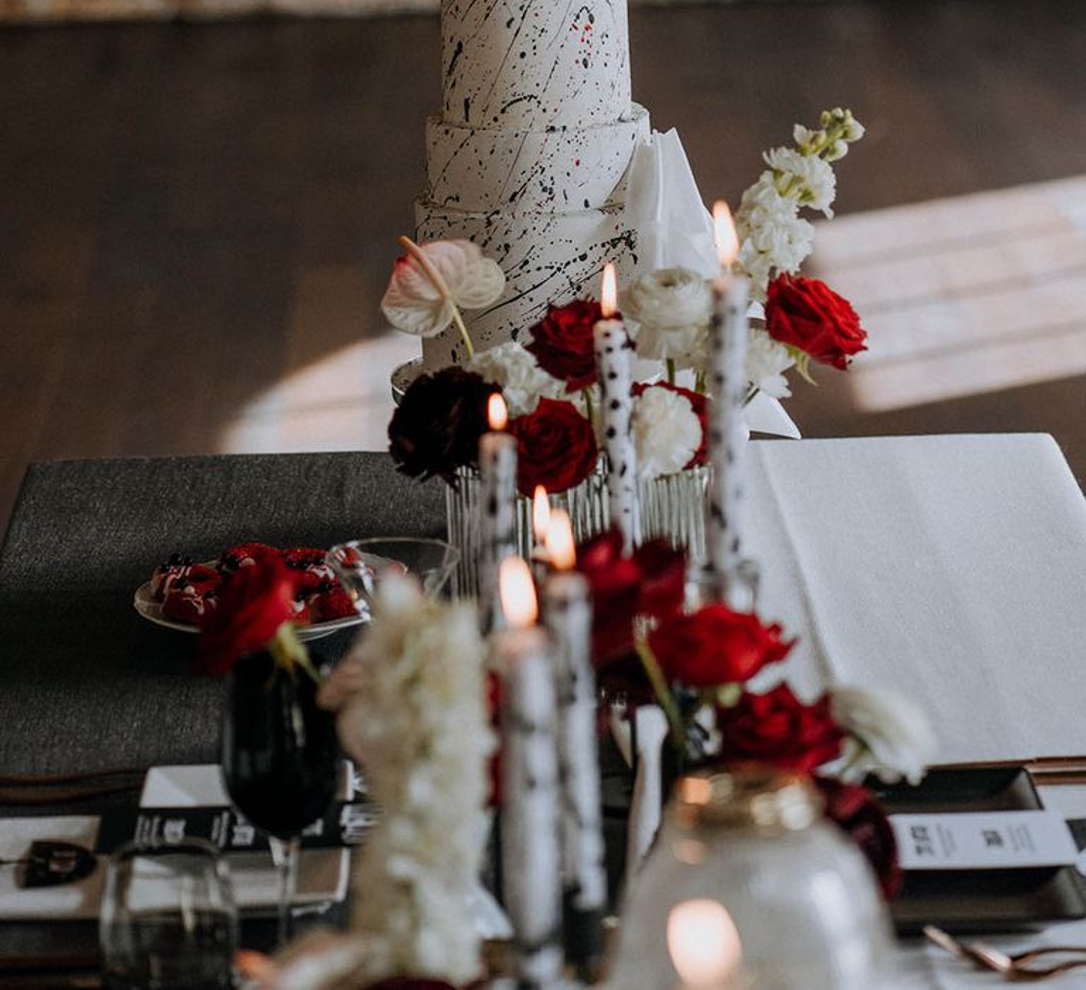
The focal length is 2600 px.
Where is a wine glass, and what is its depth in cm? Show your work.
Position in the image: (279, 760)
Endpoints: (265, 652), (287, 935)
Apparent span = sqrt((287 - 265)**2 + (935 - 652)**2) = 284 px
True span ~ 18.1 cm
Depth = focal length * true span / apparent span = 2600 * 18.1 / 284 = 165.7 cm
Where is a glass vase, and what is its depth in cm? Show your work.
Position in the image: (587, 516)
Endpoints: (448, 528), (706, 499)
Apparent span = sqrt((706 - 448)**2 + (528 - 499)**2) = 260 px
True span ~ 21.4 cm
Depth = focal length * true span / apparent span = 2600 * 21.4 / 260 = 214.0 cm
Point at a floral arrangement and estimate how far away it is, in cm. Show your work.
Position in the image: (649, 321)
Endpoints: (390, 427), (827, 215)
Apparent span = sqrt((827 - 390)**2 + (427 - 215)**2) = 486 px
True span ~ 37.3 cm
Depth = focal length * true span / apparent span = 2600 * 37.3 / 486 = 199.5 cm
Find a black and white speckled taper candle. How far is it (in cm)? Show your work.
Position in the image: (577, 767)
Endpoints: (569, 572), (586, 973)
Apparent span = sqrt((586 - 569)**2 + (973 - 572)**2) = 401 px
True span ~ 21.1 cm
Depth = focal length * true span / apparent span = 2600 * 21.1 / 401 = 136.8 cm
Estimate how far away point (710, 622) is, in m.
1.47
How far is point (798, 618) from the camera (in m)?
2.27
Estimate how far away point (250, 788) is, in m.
1.67
